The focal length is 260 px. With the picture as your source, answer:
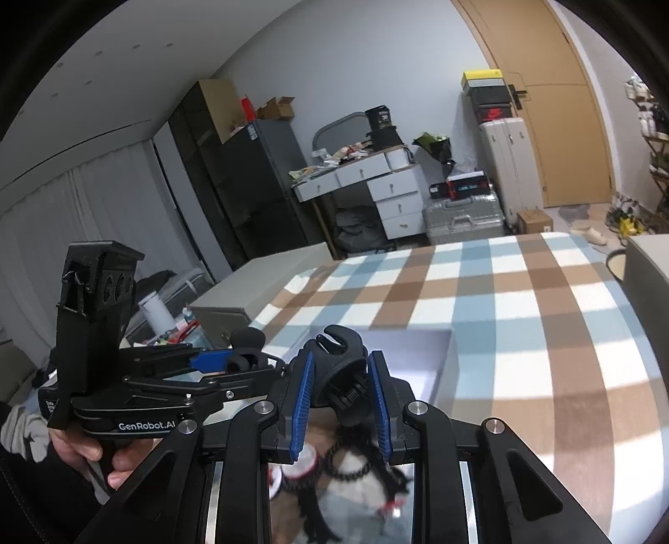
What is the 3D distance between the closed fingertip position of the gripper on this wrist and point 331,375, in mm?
14

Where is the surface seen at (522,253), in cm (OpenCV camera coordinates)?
(34.1, -7.1, 39.8)

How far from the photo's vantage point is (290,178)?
204.7cm

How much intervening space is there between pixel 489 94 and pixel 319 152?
1331 mm

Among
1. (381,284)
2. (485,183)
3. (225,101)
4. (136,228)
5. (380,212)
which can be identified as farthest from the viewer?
(136,228)

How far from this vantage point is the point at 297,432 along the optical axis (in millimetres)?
71

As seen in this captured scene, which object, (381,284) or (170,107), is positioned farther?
(170,107)

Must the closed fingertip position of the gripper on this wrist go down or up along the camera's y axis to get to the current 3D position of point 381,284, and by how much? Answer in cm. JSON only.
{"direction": "up", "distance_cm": 4.9}

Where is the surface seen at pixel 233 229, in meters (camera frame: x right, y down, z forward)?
(-1.177, -0.672, 2.576)

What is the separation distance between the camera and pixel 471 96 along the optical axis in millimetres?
1205

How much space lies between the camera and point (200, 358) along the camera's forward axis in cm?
18.0

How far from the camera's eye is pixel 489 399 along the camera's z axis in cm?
20.6

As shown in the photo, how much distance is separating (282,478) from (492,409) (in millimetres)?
208

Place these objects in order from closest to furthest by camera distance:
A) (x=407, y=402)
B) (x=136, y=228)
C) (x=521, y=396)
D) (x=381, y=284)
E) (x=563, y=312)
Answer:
(x=407, y=402) → (x=521, y=396) → (x=563, y=312) → (x=381, y=284) → (x=136, y=228)

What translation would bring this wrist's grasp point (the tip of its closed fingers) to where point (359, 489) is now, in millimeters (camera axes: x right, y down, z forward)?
(14, 137, 47)

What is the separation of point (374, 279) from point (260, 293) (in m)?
0.274

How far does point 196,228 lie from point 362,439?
3.340 m

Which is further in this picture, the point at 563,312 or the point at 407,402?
the point at 563,312

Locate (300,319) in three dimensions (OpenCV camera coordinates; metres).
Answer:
(-0.083, 0.057, 0.508)

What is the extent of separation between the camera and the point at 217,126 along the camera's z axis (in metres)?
1.923

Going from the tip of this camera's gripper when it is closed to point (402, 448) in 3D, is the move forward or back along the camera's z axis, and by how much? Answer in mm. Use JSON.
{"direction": "back", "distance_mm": 64}

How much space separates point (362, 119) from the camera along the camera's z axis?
69.65 inches

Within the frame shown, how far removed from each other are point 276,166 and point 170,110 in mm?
1837

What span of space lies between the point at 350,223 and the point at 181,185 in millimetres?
2233

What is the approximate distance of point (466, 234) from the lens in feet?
4.360

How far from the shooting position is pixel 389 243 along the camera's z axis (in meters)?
1.942

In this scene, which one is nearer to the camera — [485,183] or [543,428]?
[543,428]
